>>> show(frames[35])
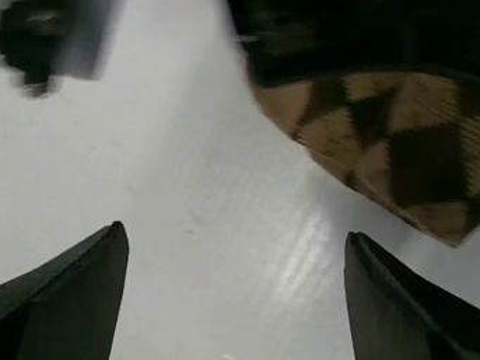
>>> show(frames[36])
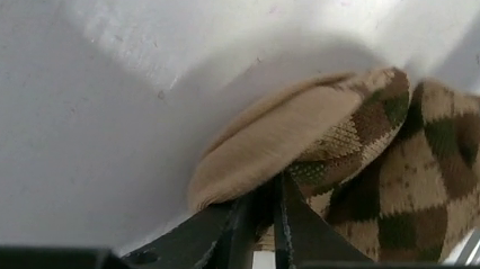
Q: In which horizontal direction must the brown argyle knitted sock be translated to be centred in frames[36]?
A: left
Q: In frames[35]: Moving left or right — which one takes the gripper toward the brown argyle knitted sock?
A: right
